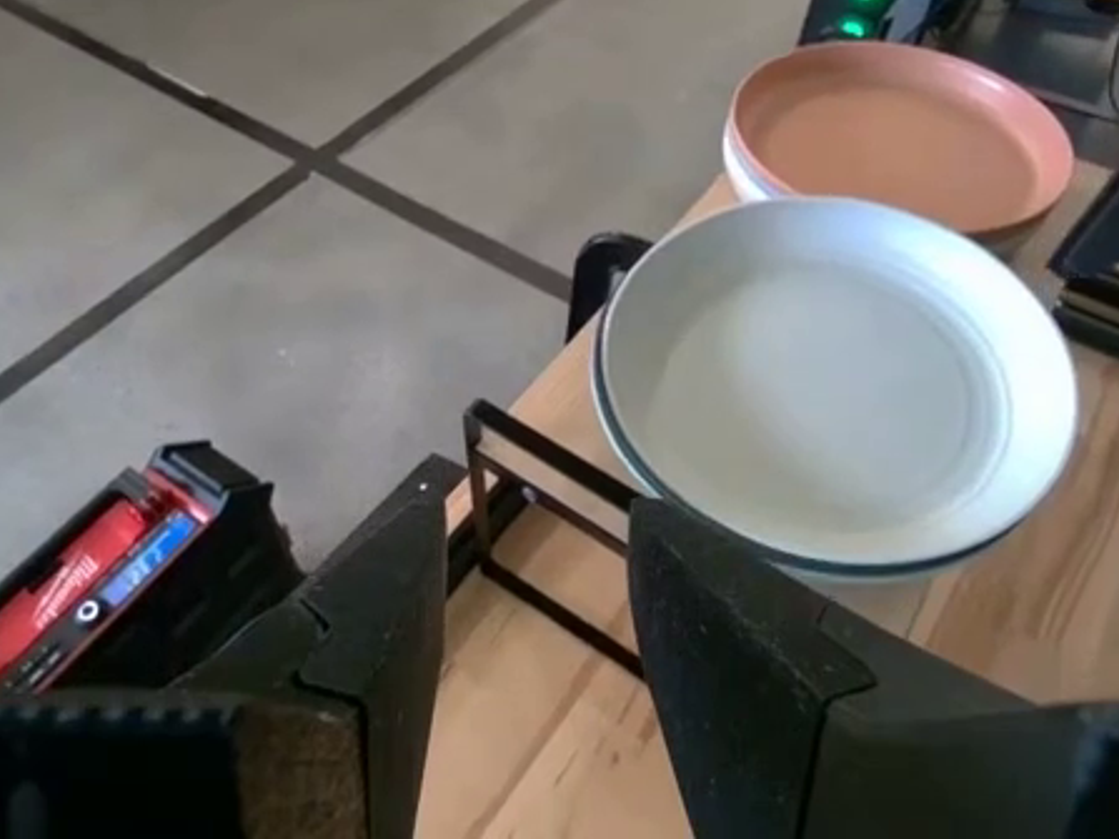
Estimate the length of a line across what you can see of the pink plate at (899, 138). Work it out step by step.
Actual span ≈ 18.7 cm
Edges: (730, 105), (1073, 163)
Span in pixels = √((1073 − 730)² + (163 − 105)²) = 348 px
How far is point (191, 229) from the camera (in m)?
2.089
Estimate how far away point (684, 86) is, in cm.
245.1
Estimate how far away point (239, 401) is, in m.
1.733
